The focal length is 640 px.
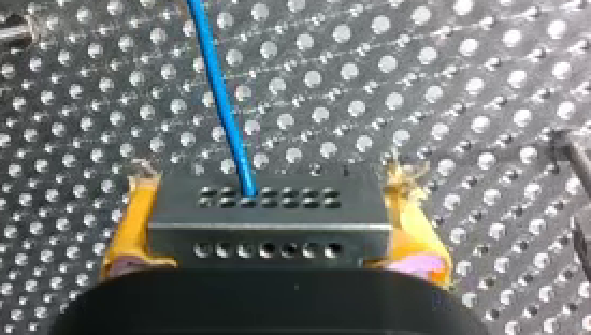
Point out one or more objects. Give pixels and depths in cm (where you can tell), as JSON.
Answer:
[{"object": "connector", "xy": [265, 222]}, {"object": "cable", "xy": [209, 50]}, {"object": "table", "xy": [478, 61], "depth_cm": 32.4}]

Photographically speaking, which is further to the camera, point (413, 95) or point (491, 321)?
point (491, 321)

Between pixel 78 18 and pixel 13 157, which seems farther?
pixel 13 157

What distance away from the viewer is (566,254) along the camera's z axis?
0.347 m

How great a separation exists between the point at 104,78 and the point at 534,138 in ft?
0.775

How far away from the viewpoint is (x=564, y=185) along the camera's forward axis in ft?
1.102

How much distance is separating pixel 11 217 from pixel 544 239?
32.2 cm

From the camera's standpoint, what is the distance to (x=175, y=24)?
1.142ft

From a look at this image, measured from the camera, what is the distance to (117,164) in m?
0.384

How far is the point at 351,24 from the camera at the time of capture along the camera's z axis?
0.329 metres

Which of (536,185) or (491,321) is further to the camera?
(491,321)

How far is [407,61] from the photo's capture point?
1.082ft

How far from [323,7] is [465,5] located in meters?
0.069

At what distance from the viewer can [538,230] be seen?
1.140ft

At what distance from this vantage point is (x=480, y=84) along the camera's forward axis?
1.074ft

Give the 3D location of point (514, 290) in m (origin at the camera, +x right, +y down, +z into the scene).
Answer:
(0.120, 0.068, 0.360)

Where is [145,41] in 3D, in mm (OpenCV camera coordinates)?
(-84, -70, 354)

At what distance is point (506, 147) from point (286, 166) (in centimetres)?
11.6
